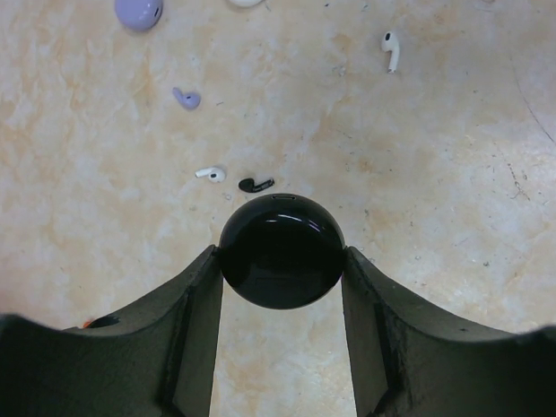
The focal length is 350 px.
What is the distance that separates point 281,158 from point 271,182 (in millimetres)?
24

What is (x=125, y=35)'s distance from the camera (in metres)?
0.376

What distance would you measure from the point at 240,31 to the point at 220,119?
0.284 feet

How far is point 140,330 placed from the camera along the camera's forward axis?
6.6cm

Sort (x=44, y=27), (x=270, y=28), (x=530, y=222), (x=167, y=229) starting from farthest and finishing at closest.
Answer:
(x=44, y=27)
(x=167, y=229)
(x=270, y=28)
(x=530, y=222)

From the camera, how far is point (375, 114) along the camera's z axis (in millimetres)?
301

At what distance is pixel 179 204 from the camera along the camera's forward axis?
352 millimetres

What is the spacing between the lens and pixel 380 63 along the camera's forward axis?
30.1 cm

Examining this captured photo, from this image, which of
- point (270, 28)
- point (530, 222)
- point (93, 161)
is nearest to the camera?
point (530, 222)

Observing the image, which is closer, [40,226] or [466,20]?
[466,20]

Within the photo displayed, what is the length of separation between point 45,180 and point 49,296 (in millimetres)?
132

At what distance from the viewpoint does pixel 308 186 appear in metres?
0.316

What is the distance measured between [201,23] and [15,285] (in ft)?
1.198

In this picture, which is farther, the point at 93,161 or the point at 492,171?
the point at 93,161

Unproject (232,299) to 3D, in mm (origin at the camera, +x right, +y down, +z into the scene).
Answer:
(-43, 86, 333)

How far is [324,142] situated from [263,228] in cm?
20.7

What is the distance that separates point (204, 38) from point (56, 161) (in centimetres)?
21.9

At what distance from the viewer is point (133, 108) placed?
0.371m

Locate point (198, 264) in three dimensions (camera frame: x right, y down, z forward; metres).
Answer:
(-0.028, 0.020, 0.122)

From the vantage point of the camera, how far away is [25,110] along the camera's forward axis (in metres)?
0.414

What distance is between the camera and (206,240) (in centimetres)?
34.3

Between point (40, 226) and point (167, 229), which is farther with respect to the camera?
point (40, 226)

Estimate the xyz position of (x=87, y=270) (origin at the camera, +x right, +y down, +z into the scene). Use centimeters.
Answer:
(-20.8, 6.8, 38.2)
